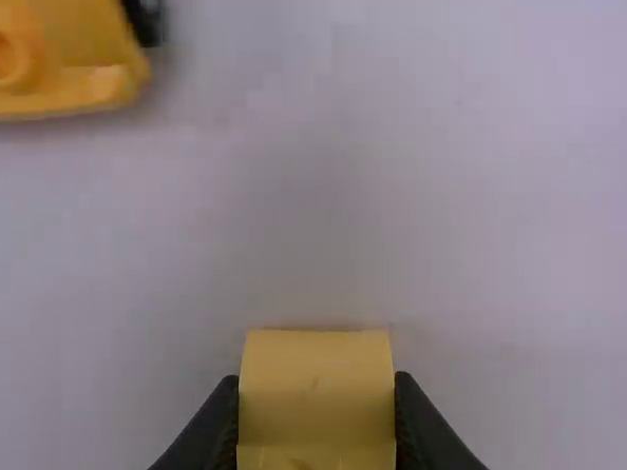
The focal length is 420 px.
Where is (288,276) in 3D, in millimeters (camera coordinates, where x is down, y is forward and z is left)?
(10, 96, 6)

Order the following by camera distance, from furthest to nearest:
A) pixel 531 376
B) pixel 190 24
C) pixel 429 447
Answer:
pixel 531 376, pixel 190 24, pixel 429 447

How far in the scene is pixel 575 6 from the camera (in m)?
0.09

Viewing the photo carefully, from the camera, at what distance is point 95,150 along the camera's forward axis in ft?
0.29

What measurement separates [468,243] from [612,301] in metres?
0.04

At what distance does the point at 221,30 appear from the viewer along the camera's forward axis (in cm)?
8.6

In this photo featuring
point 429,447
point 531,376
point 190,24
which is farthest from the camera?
point 531,376

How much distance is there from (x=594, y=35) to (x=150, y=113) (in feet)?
0.33

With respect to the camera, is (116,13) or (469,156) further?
(469,156)

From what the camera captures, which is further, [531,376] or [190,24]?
[531,376]

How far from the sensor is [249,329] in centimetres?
9.7

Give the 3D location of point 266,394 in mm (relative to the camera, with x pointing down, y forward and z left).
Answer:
(29, 75, 9)

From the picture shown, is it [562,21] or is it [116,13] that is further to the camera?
[562,21]

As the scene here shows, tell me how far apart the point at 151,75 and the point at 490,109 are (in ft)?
0.24

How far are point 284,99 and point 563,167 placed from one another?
68 millimetres

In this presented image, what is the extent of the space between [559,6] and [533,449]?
11.2 cm

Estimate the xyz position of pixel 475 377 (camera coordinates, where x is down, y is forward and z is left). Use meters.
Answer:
(0.037, 0.106, -0.042)

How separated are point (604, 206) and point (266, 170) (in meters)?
0.08

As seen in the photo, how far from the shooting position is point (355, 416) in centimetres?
7.1

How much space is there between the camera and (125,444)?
0.322 feet

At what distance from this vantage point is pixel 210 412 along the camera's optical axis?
0.07 m

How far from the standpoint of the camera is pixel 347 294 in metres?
0.10

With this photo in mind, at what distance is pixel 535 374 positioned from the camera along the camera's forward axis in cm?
10.8
